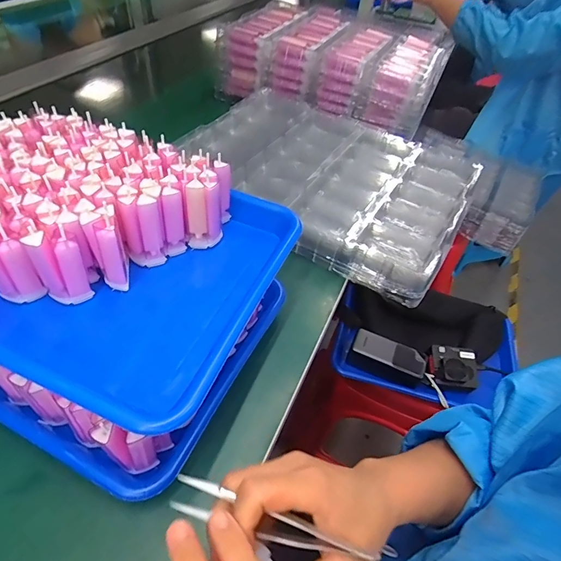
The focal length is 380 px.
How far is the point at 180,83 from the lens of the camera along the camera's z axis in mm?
1861

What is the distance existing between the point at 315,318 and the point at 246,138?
0.278 m

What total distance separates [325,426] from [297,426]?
8.3cm

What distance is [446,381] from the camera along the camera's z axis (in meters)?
0.649

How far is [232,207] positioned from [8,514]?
0.315 m

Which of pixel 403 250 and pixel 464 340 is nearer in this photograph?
pixel 403 250

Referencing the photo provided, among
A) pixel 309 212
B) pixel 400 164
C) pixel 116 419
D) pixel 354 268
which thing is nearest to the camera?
pixel 116 419

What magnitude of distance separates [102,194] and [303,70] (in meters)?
0.560

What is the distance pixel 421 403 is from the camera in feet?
2.158

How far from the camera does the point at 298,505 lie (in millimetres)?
226

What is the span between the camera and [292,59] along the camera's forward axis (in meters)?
0.705

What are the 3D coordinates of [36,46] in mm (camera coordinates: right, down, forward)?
(-1245, -1192, 1935)

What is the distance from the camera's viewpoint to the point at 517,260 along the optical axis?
4.942 ft

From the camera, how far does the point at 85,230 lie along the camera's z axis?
0.949 feet

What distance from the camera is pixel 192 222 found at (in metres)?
0.351

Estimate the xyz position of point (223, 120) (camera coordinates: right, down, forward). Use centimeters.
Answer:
(-9.5, -26.6, 63.3)

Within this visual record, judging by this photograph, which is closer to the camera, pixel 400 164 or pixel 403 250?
pixel 403 250

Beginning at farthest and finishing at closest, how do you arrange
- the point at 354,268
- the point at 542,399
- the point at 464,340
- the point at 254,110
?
the point at 464,340 → the point at 254,110 → the point at 354,268 → the point at 542,399

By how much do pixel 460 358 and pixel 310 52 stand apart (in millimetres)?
619

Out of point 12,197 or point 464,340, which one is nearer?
point 12,197

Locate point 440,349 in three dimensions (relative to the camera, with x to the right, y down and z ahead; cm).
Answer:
(28.9, 12.5, 68.4)

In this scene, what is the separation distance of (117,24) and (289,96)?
5.447 ft

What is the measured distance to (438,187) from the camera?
22.79 inches
